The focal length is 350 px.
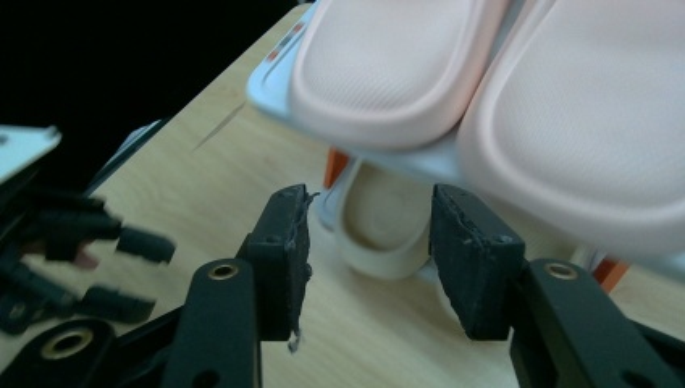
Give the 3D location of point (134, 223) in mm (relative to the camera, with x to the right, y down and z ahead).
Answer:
(-231, 34, 390)

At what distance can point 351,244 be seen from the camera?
0.261 metres

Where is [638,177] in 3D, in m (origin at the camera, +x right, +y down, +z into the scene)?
(0.112, -0.006, 0.132)

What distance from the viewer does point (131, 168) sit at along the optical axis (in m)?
0.431

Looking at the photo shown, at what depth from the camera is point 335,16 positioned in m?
0.222

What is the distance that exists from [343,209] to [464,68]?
14.0cm

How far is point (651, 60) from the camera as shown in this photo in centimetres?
15.2

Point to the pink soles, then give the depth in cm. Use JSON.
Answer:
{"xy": [388, 73], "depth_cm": 18.8}

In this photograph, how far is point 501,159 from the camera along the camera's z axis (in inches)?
5.92

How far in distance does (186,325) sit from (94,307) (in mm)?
210

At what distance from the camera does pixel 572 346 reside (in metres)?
0.052

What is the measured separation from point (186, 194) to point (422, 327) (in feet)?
0.935

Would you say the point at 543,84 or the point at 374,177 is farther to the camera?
the point at 374,177

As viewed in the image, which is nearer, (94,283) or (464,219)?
(464,219)

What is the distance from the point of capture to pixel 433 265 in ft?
0.962

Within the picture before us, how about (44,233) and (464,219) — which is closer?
(464,219)

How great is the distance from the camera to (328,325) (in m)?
0.297
